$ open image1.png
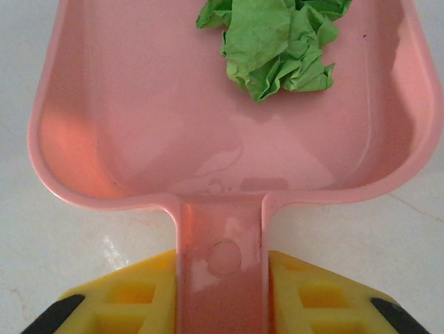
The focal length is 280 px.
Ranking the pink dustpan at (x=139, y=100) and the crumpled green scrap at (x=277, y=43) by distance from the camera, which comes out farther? the pink dustpan
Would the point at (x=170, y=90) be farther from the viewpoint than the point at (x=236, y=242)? yes
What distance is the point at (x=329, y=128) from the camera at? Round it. about 11 centimetres
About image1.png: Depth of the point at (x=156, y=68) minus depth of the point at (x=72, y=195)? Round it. about 4 centimetres
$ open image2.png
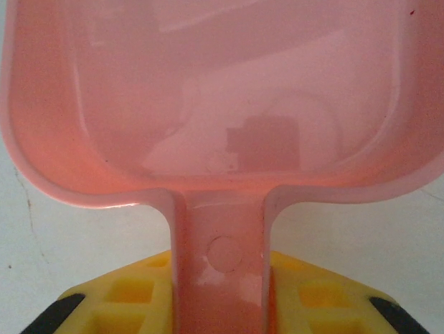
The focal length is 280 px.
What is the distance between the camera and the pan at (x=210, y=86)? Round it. about 10 centimetres
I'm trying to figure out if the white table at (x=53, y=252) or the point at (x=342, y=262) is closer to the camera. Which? the point at (x=342, y=262)
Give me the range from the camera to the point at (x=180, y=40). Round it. about 11 centimetres
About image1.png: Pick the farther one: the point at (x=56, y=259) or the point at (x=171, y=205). the point at (x=56, y=259)
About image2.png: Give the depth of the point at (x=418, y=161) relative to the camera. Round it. about 8 centimetres
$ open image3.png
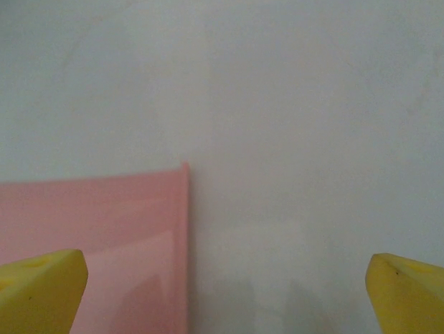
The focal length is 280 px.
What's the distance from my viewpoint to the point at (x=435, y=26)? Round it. about 22 centimetres
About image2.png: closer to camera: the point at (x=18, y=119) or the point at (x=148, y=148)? the point at (x=18, y=119)
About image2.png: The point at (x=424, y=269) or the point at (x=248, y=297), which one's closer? the point at (x=248, y=297)
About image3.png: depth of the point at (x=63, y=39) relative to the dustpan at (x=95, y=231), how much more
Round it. about 6 centimetres
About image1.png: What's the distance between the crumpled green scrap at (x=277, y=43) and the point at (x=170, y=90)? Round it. about 5 centimetres
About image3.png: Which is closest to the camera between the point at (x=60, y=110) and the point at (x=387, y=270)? the point at (x=387, y=270)
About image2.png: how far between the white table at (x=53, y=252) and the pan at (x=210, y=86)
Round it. about 10 centimetres
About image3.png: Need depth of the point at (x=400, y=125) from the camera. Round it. about 18 centimetres
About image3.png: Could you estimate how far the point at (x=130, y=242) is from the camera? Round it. about 15 centimetres
